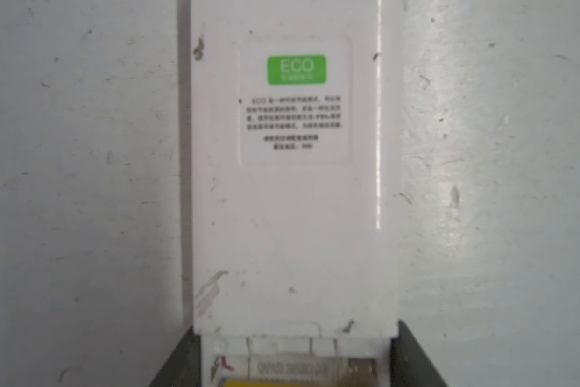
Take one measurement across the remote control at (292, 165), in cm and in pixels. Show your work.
Physical size ≈ 5.3 cm
Endpoints: (191, 165), (397, 165)
Apparent size = 397 − 191 = 206 px
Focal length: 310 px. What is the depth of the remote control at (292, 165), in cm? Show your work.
Distance = focal length × physical size ÷ apparent size = 310 × 5.3 ÷ 206 = 8.0 cm
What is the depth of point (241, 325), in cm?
8.3
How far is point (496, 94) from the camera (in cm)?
9.5
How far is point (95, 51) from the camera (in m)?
0.098
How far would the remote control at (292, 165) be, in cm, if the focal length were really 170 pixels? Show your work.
Distance = focal length × physical size ÷ apparent size = 170 × 5.3 ÷ 206 = 4.4 cm
